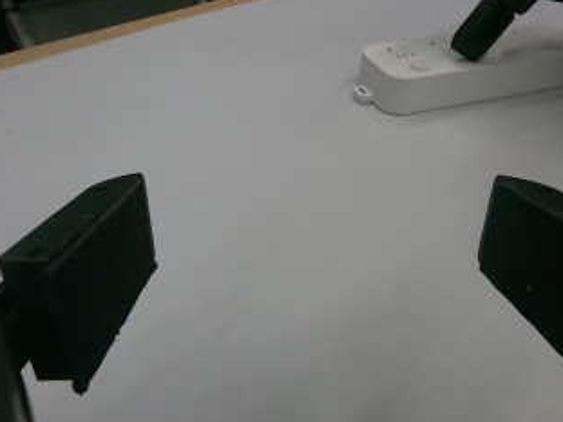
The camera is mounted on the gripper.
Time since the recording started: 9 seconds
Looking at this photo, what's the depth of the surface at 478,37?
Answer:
~29.3 centimeters.
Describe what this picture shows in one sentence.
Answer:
Two dark gripper fingers are spread open above a white tabletop, with a white power strip that has a black plug in it near the top right.
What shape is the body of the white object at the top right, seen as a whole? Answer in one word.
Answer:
Rectangular
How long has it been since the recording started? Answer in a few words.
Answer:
9 seconds
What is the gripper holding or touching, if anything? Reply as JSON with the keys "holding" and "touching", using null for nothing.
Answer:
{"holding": null, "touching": null}
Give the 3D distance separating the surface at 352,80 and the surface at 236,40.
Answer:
~15.9 centimeters.
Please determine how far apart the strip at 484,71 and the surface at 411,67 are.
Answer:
~5.8 centimeters.
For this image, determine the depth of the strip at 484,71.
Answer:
~30.6 centimeters.
